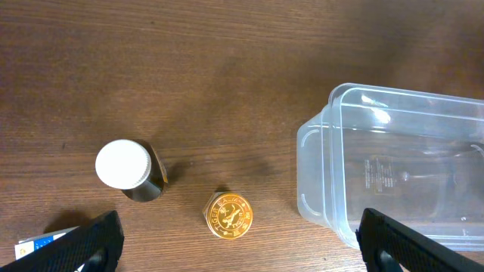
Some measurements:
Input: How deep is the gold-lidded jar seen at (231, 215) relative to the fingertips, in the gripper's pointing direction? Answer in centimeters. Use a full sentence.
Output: The gold-lidded jar seen at (231, 215) lies ahead of the gripper tips, along the gripper axis, by 8.8 cm.
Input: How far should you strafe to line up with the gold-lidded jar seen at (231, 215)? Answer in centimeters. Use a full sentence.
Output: Lining my fingers up with the gold-lidded jar seen at (231, 215) takes a sideways move of 0.9 cm to the left.
